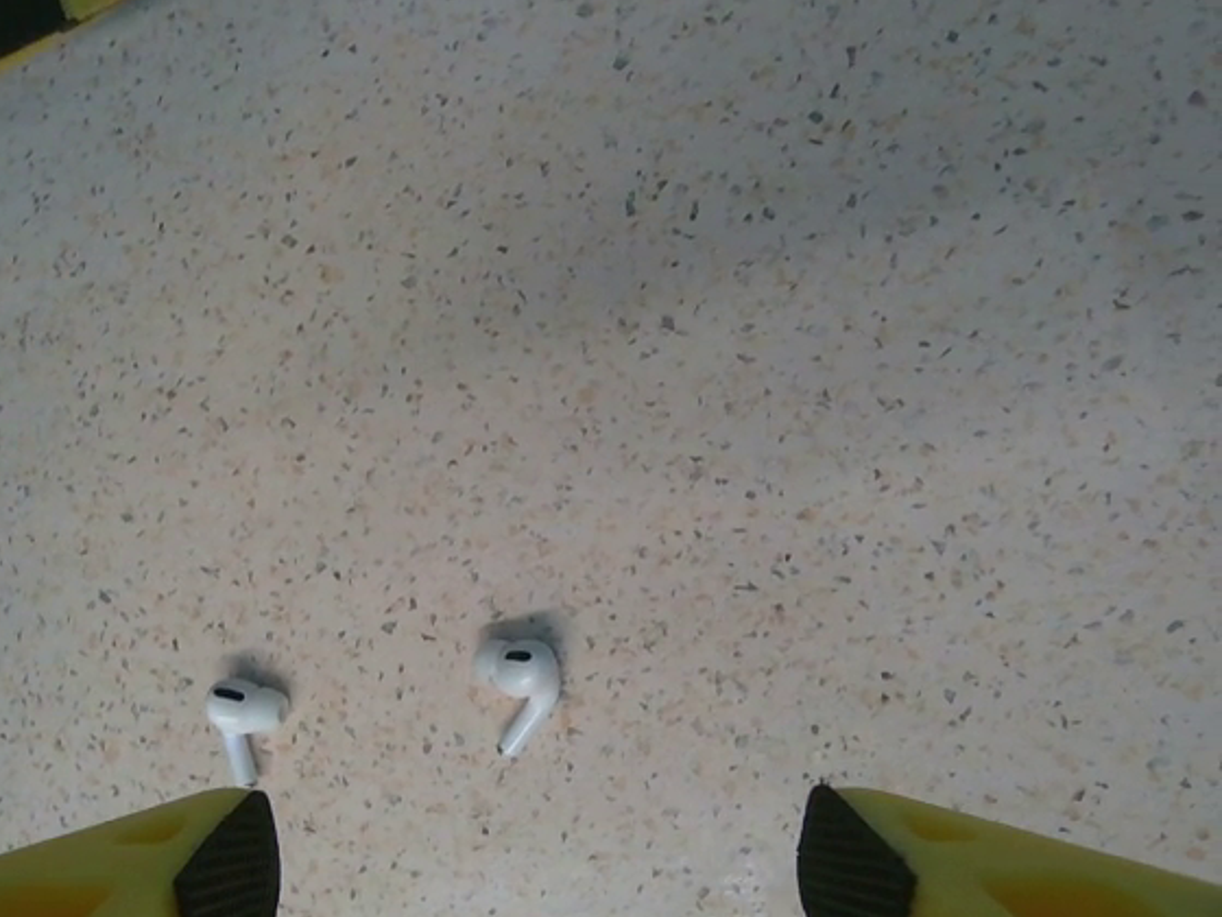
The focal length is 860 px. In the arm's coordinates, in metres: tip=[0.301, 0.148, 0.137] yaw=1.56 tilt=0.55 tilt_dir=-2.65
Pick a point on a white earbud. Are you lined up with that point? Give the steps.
White earbud: at (520, 669)
Spot straight below the gripper: (680, 658)
Offset right in the image ≈ -0.038 m
Offset up in the image ≈ -0.002 m
Image right, in the arm's axes = (cos(yaw), sin(yaw)) = (cos(1.56), sin(1.56)) = (0.011, 1.000)
Image up, in the arm's axes = (-sin(yaw), cos(yaw)) = (-1.000, 0.011)
Move = offset right * image right + offset up * image up = -0.038 * (0.011, 1.000) + (-0.002) * (-1.000, 0.011) = (0.002, -0.038) m
Goal = tip + move = (0.301, 0.148) + (0.002, -0.038) = (0.303, 0.110) m
Length of the move = sqrt(0.002^2 + (-0.038)^2) = 0.038 m
Lined up (within 0.02 m)? 0.038 >= 0.02, so no
